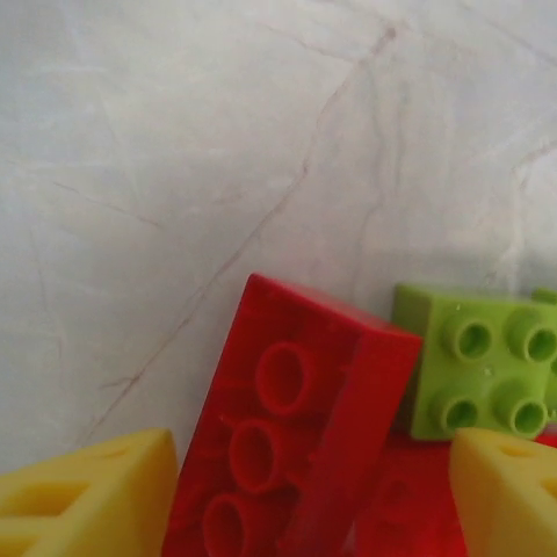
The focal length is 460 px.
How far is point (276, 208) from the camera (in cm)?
10.2
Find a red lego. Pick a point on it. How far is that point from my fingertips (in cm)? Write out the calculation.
Where the fingertips would meet: pixel (312, 452), depth: about 9.3 cm
Red lego: pixel (313, 371), depth: about 7.8 cm
Ahead = object depth - fingertip depth = 7.8 - 9.3 = -1.5 cm
Right of the fingertips: about 0.0 cm
Down from the fingertips: about -1.9 cm
Total distance = sqrt(ahead^2 + right^2 + down^2) = sqrt((-1.5)^2 + 0.0^2 + (-1.9)^2) = 2.4 cm
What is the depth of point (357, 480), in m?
0.080
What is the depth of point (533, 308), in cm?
9.8
